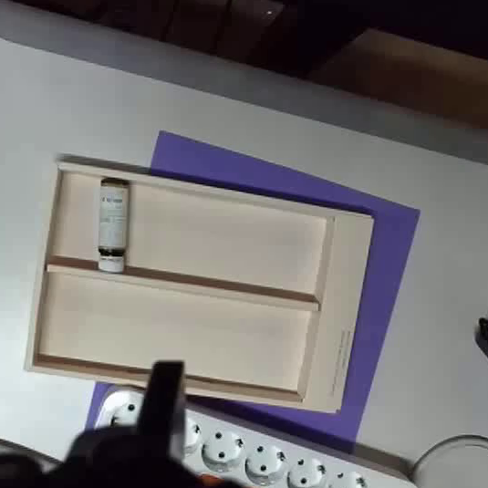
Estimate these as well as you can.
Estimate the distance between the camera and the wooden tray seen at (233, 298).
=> Approx. 0.613 meters
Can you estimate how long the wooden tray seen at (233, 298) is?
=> Approx. 0.292 meters
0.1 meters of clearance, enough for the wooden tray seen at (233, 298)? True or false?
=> False
